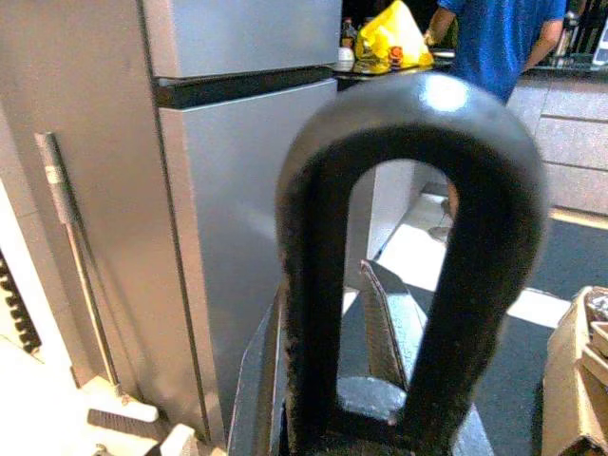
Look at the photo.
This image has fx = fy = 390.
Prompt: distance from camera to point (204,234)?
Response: ~0.663 metres

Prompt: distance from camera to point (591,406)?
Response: ~0.796 metres

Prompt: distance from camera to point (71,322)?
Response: ~1.043 metres

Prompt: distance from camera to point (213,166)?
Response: ~0.642 metres

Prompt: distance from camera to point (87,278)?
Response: ~0.867 metres

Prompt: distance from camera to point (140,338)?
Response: ~0.885 metres

